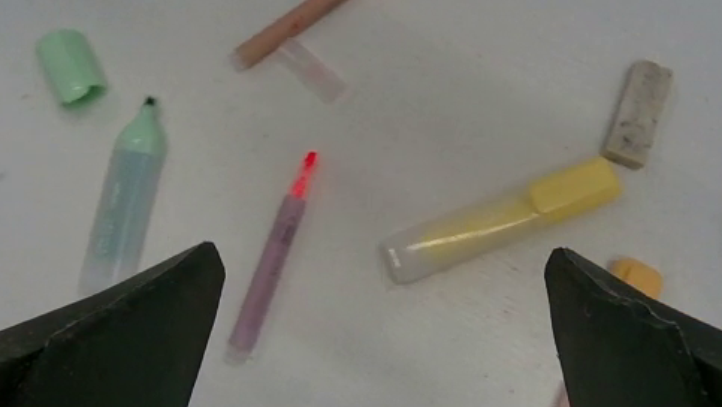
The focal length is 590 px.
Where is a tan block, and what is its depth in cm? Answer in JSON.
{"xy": [637, 111], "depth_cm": 29.3}
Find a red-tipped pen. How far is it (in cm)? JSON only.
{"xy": [272, 256], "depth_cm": 28.1}
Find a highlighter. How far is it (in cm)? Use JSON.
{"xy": [504, 220], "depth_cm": 27.8}
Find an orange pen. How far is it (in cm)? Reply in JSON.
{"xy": [322, 0], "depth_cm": 31.2}
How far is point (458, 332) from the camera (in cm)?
27.9
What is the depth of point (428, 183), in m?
0.30
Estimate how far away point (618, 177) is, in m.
0.29
